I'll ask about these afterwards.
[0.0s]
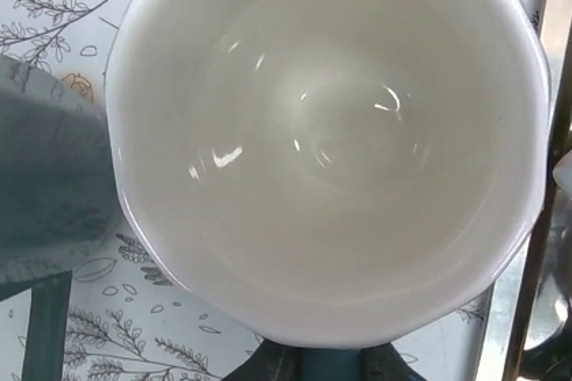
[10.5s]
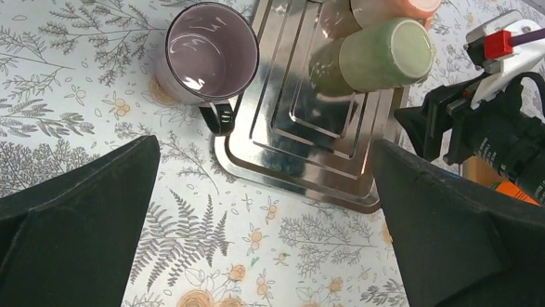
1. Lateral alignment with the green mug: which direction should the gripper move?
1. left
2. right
2
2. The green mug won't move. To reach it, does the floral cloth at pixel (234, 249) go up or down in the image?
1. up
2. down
1
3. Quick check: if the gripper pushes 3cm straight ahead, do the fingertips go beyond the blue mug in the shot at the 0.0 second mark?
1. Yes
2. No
1
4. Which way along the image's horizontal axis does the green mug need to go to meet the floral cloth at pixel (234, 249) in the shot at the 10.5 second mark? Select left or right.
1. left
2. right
1
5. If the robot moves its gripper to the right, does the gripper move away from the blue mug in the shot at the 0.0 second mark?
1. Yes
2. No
1
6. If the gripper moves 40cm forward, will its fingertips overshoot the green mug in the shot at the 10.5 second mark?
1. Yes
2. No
1
